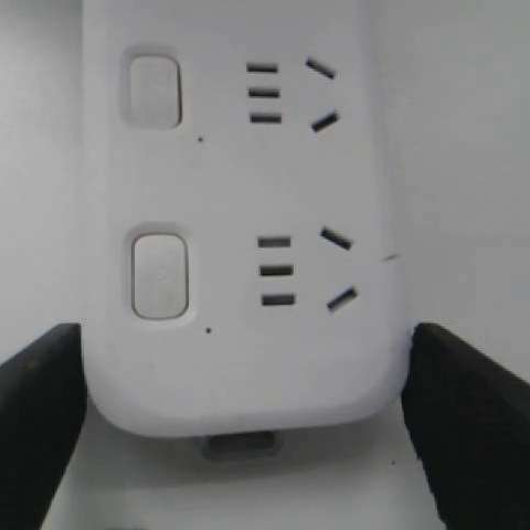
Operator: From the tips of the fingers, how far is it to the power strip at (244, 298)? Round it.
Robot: 2 centimetres
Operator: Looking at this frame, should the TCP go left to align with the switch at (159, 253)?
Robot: yes
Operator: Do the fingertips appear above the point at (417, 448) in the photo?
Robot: yes
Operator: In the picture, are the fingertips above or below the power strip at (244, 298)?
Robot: below
